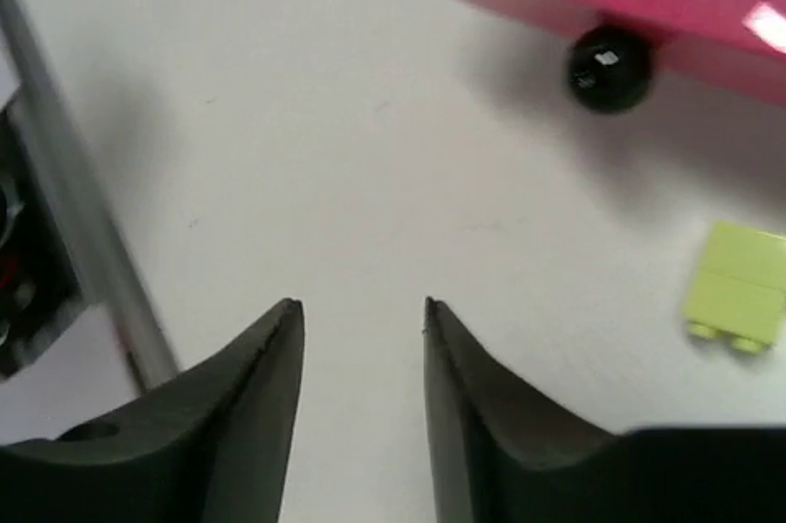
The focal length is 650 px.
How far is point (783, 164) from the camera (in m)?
0.26
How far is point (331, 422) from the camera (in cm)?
34.1
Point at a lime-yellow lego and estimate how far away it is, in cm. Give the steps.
Pixel: (752, 272)
Opposite edges: (754, 352), (782, 238)
Size in pixels = √((782 - 754)² + (352 - 238)²) = 117 px
Actual size ≈ 4.1 cm
Distance = focal length × actual size / size in pixels = 650 × 4.1 / 117 = 22.8 cm
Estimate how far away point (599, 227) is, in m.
0.29
